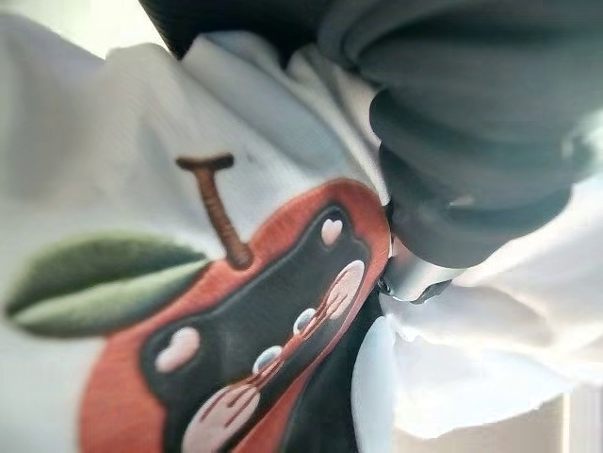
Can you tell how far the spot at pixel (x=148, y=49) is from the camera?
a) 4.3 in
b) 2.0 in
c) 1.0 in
b)
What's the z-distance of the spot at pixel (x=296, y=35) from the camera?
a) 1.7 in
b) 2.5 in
b)
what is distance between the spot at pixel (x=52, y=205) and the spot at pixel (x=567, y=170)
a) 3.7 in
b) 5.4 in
a)
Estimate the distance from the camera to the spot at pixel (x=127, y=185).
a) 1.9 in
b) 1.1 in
a)
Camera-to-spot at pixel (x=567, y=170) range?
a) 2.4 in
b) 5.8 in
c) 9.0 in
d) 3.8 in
a)
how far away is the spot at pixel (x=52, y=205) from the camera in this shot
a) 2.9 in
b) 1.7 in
b)
